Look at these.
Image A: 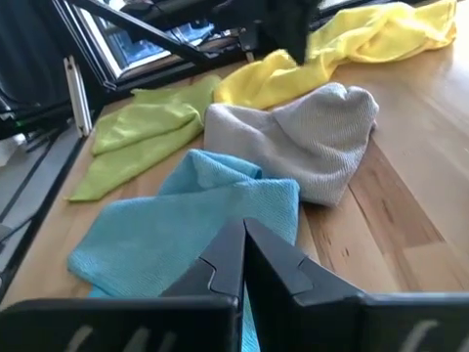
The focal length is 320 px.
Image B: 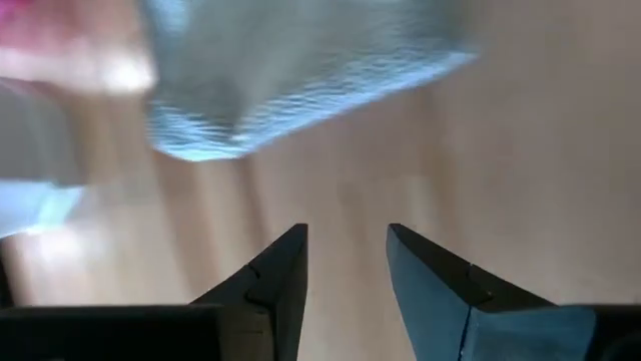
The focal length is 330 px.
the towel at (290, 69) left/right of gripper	Left
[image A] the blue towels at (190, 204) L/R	Left
